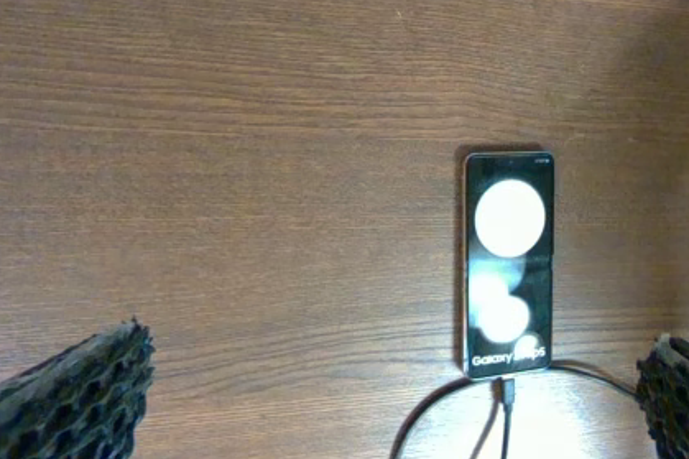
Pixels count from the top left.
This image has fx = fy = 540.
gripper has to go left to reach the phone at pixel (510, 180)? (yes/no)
no
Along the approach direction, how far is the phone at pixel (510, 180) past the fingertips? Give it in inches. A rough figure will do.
11 in
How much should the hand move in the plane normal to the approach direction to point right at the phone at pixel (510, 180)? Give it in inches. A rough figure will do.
3 in to the right, 4 in down
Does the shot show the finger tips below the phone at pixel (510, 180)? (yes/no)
yes
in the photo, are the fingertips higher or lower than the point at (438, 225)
lower
